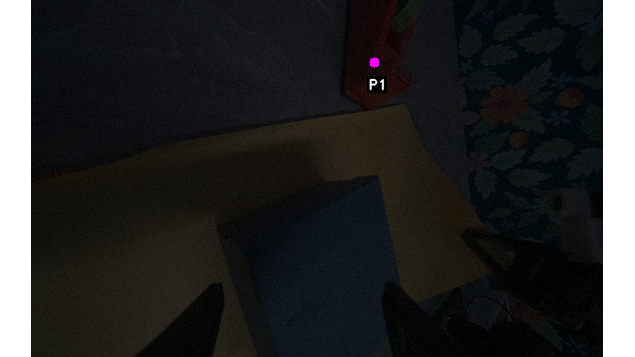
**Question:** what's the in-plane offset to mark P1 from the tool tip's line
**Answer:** right 0.08 m / up 0.10 m

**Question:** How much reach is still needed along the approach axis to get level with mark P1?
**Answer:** 0.20 m

